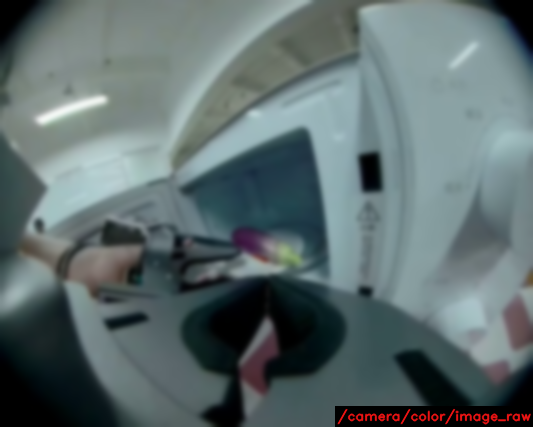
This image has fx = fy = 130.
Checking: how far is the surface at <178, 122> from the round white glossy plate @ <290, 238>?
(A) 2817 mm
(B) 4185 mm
(A) 2817 mm
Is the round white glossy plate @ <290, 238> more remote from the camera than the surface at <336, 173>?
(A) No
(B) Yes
(B) Yes
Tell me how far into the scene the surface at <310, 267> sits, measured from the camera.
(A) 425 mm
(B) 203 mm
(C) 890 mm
(B) 203 mm
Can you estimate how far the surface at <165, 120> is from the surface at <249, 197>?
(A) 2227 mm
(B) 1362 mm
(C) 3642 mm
(C) 3642 mm
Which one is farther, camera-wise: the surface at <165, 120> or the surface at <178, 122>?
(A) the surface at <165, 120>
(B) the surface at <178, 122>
(A) the surface at <165, 120>
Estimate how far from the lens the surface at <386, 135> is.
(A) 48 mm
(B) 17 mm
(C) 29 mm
(A) 48 mm
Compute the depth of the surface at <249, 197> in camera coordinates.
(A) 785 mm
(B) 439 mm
(B) 439 mm
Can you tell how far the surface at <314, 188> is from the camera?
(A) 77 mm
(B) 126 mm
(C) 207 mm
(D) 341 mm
(D) 341 mm
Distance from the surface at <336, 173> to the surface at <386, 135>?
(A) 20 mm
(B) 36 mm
(B) 36 mm
